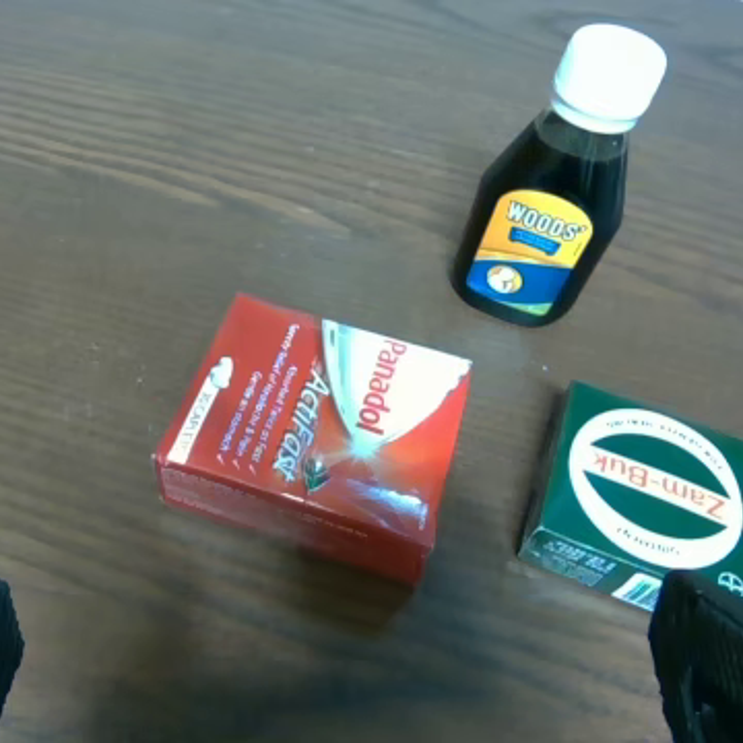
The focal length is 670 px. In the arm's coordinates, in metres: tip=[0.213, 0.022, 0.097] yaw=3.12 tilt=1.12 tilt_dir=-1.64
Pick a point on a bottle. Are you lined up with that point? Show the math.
Bottle: at (545, 213)
Where the gripper would land if it went straight down: (270, 741)
Gap right in the picture ≈ 0.086 m
Gap up in the picture ≈ 0.159 m
Picture right, in the arm's axes = (cos(yaw), sin(yaw)) = (cos(3.12), sin(3.12)) = (-1.000, 0.022)
Picture up, in the arm's axes = (-sin(yaw), cos(yaw)) = (-0.022, -1.000)
Move = gap right * picture right + gap up * picture up = 0.086 * (-1.000, 0.022) + 0.159 * (-0.022, -1.000) = (-0.089, -0.157) m
Target = tip + move = (0.213, 0.022) + (-0.089, -0.157) = (0.124, -0.135) m
Length of the move = sqrt((-0.089)^2 + (-0.157)^2) = 0.180 m
Lined up (within 0.02 m)? 0.180 >= 0.02, so no
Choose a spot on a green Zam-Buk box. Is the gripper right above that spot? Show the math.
Green Zam-Buk box: at (640, 514)
Where the gripper would land if it went straight down: (270, 741)
Gap right in the picture ≈ 0.110 m
Gap up in the picture ≈ 0.061 m
Picture right, in the arm's axes = (cos(yaw), sin(yaw)) = (cos(3.12), sin(3.12)) = (-1.000, 0.022)
Picture up, in the arm's axes = (-sin(yaw), cos(yaw)) = (-0.022, -1.000)
Move = gap right * picture right + gap up * picture up = 0.110 * (-1.000, 0.022) + 0.061 * (-0.022, -1.000) = (-0.111, -0.059) m
Target = tip + move = (0.213, 0.022) + (-0.111, -0.059) = (0.102, -0.037) m
Length of the move = sqrt((-0.111)^2 + (-0.059)^2) = 0.126 m
Lined up (within 0.02 m)? 0.126 >= 0.02, so no
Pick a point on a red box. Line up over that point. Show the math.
Red box: at (306, 446)
Where the gripper would land if it went straight down: (270, 741)
Gap right in the picture ≈ 0.004 m
Gap up in the picture ≈ 0.076 m
Picture right, in the arm's axes = (cos(yaw), sin(yaw)) = (cos(3.12), sin(3.12)) = (-1.000, 0.022)
Picture up, in the arm's axes = (-sin(yaw), cos(yaw)) = (-0.022, -1.000)
Move = gap right * picture right + gap up * picture up = 0.004 * (-1.000, 0.022) + 0.076 * (-0.022, -1.000) = (-0.006, -0.076) m
Target = tip + move = (0.213, 0.022) + (-0.006, -0.076) = (0.207, -0.054) m
Length of the move = sqrt((-0.006)^2 + (-0.076)^2) = 0.076 m
Lined up already (within 0.02 m)? 0.076 >= 0.02, so no
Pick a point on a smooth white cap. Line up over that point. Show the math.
Smooth white cap: at (614, 60)
Where the gripper would land if it went straight down: (270, 741)
Gap right in the picture ≈ 0.088 m
Gap up in the picture ≈ 0.169 m
Picture right, in the arm's axes = (cos(yaw), sin(yaw)) = (cos(3.12), sin(3.12)) = (-1.000, 0.022)
Picture up, in the arm's axes = (-sin(yaw), cos(yaw)) = (-0.022, -1.000)
Move = gap right * picture right + gap up * picture up = 0.088 * (-1.000, 0.022) + 0.169 * (-0.022, -1.000) = (-0.092, -0.167) m
Target = tip + move = (0.213, 0.022) + (-0.092, -0.167) = (0.121, -0.145) m
Length of the move = sqrt((-0.092)^2 + (-0.167)^2) = 0.191 m
Lined up already (within 0.02 m)? 0.191 >= 0.02, so no
